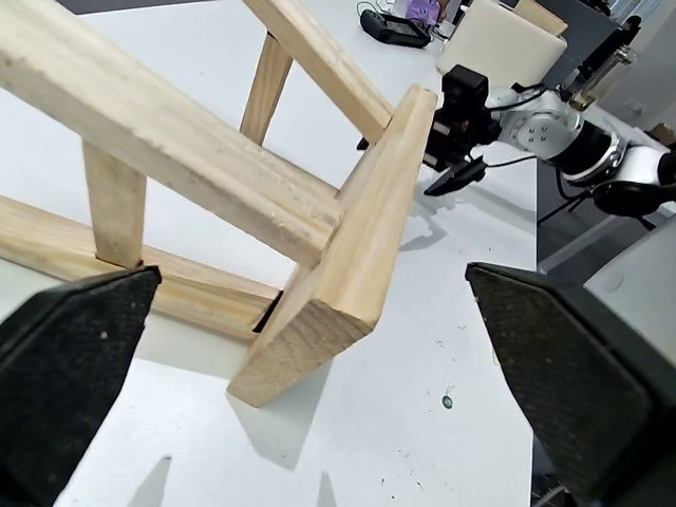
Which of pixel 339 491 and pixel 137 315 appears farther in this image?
pixel 339 491

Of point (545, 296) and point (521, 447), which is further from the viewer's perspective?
point (521, 447)

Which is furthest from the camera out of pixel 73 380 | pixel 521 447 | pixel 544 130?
pixel 544 130

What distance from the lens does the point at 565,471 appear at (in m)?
0.061

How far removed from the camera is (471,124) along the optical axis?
34.7 centimetres

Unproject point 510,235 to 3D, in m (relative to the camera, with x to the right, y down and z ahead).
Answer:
(0.245, -0.045, 0.449)

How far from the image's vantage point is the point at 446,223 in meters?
0.417

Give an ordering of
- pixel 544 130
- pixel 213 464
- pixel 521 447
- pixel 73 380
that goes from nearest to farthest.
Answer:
pixel 73 380 → pixel 213 464 → pixel 521 447 → pixel 544 130

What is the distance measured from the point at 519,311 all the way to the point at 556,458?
0.097 feet

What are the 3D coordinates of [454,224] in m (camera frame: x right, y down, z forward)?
(0.157, -0.057, 0.422)

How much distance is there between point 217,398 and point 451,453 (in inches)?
6.82

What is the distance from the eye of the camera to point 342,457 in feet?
0.690

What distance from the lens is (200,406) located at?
20.0cm

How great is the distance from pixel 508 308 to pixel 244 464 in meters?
0.182

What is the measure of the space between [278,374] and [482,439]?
0.617 ft

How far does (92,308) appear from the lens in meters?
0.069

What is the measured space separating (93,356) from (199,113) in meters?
0.099

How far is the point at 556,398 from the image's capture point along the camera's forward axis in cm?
6.3

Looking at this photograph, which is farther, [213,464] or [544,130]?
[544,130]

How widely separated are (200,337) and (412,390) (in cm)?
16.8

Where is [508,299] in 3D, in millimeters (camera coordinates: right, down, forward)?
(42, 8, 77)

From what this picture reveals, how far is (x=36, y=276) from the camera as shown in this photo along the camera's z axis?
0.209m

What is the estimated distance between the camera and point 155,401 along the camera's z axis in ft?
0.635
